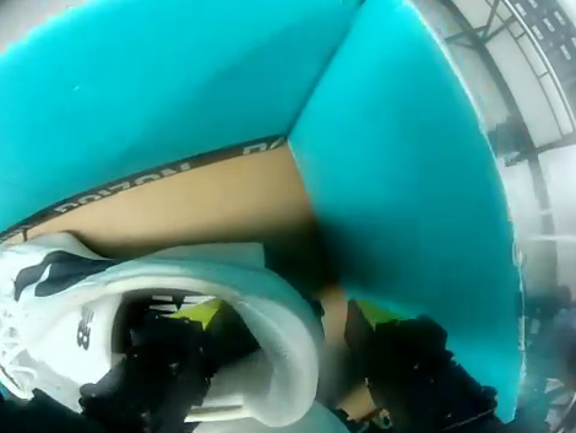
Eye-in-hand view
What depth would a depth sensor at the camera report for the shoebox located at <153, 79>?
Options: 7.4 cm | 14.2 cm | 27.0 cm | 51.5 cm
7.4 cm
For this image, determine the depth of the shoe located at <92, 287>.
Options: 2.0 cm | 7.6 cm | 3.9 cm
7.6 cm
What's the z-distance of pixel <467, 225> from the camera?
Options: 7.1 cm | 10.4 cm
7.1 cm
